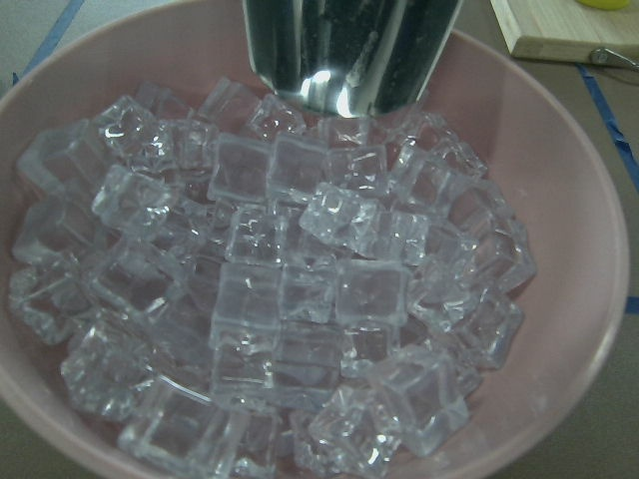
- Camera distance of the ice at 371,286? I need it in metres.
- 0.167 m
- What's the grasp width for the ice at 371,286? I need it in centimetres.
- 2.4 cm
